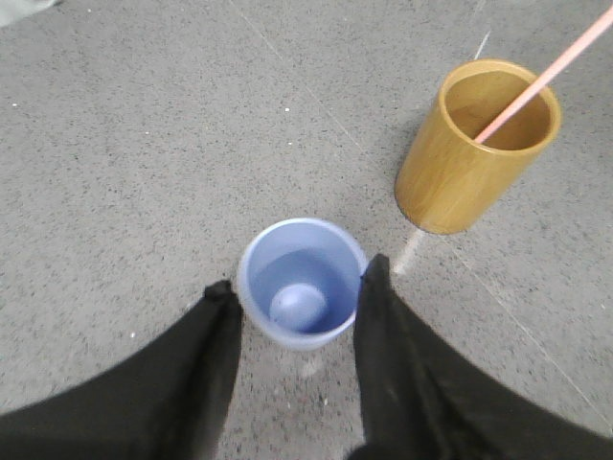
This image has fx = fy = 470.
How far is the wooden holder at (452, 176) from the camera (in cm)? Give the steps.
Physical size ≈ 14.8 cm
Edges: (402, 211), (532, 74)
Apparent size = √((532 − 402)² + (211 − 74)²) = 189 px
Depth = focal length × physical size / apparent size = 470 × 14.8 / 189 = 36.8 cm
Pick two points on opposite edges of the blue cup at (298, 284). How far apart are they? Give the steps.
Physical size ≈ 7.8 cm
Edges: (284, 346), (313, 219)
Apparent size = √((313 − 284)² + (346 − 219)²) = 130 px
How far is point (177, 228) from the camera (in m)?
0.41
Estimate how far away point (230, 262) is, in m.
0.40
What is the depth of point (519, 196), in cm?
43.6
